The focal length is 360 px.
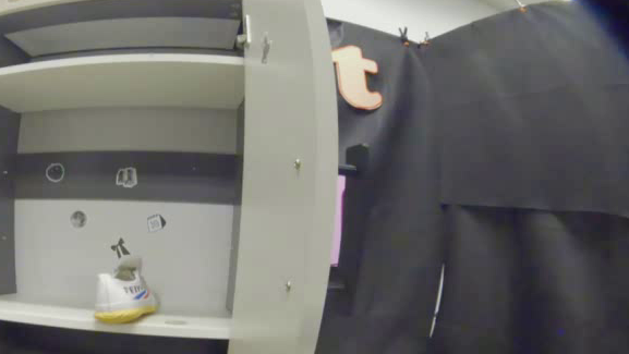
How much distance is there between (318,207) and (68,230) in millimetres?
634

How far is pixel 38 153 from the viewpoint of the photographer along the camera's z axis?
1.925 feet

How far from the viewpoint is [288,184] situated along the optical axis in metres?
0.280

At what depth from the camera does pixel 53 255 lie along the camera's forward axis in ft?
1.863

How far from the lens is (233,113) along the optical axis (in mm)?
748

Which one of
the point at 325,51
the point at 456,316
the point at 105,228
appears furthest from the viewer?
the point at 456,316

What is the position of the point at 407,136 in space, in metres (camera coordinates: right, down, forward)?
(0.329, -0.169, 1.181)

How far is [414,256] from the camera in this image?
1124 mm

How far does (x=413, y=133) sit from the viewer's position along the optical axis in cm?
118.9

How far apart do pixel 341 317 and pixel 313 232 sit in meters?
0.942

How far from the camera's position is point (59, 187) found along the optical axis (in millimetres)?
594

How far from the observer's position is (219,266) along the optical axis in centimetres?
69.5

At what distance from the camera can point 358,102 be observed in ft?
3.850

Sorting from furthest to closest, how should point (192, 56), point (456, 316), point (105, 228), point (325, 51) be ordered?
1. point (456, 316)
2. point (105, 228)
3. point (192, 56)
4. point (325, 51)

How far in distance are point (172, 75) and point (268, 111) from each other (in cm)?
26.2

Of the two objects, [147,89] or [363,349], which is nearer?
[147,89]

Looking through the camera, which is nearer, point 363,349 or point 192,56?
point 192,56

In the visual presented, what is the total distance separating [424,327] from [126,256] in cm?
101.7

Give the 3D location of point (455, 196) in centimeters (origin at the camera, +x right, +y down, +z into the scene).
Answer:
(47.7, 3.7, 110.2)

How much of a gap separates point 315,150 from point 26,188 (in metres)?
0.688

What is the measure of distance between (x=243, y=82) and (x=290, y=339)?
1.570 ft

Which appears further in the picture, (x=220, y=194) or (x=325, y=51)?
(x=220, y=194)

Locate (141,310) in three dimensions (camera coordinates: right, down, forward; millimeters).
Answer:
(-244, 217, 420)
